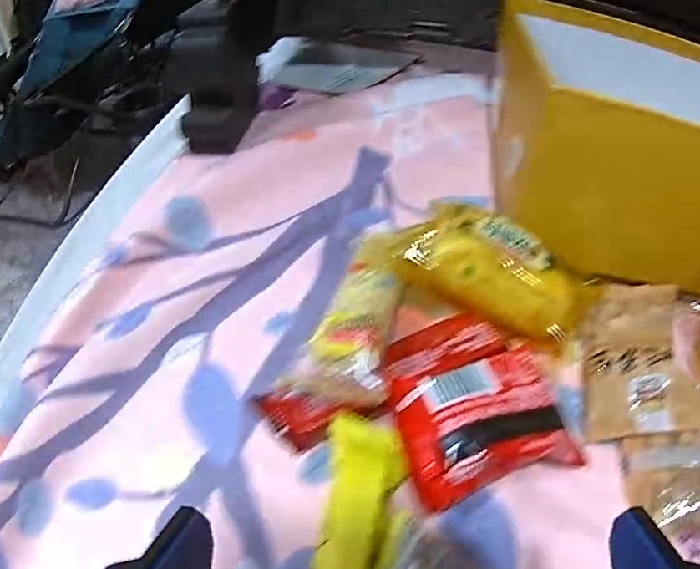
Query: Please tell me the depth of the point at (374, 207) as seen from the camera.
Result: 33.8 cm
